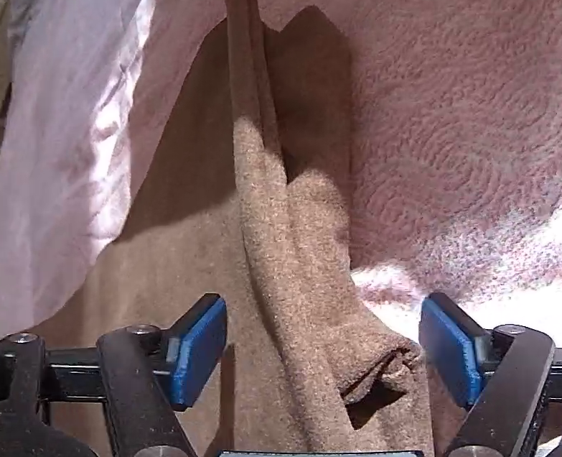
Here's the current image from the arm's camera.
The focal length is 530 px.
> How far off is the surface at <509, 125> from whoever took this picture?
0.157 metres
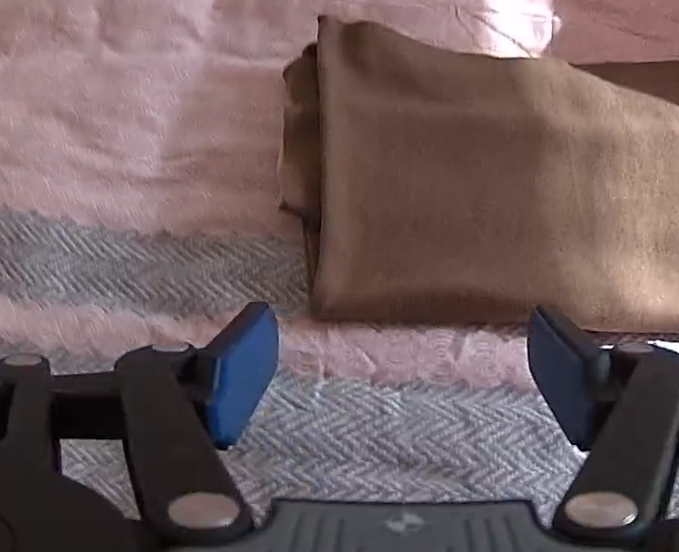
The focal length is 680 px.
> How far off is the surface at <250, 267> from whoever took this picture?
0.440 metres
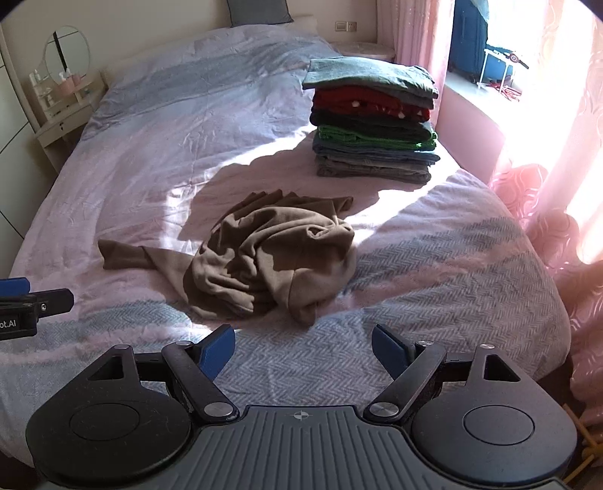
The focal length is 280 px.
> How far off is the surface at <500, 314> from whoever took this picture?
0.388 metres
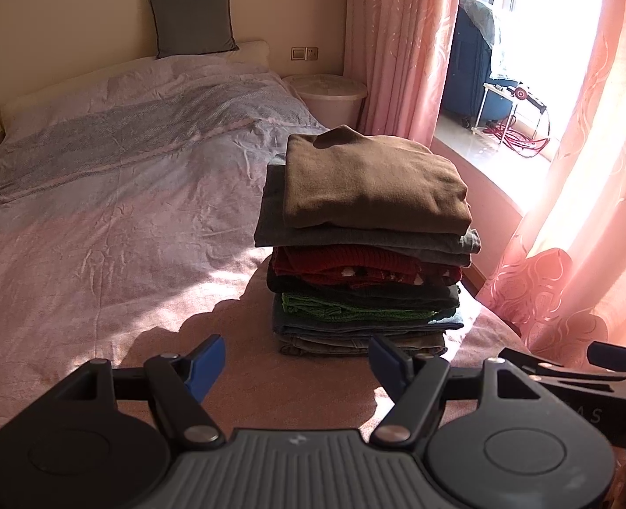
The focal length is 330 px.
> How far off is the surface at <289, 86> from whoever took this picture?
1.468 metres
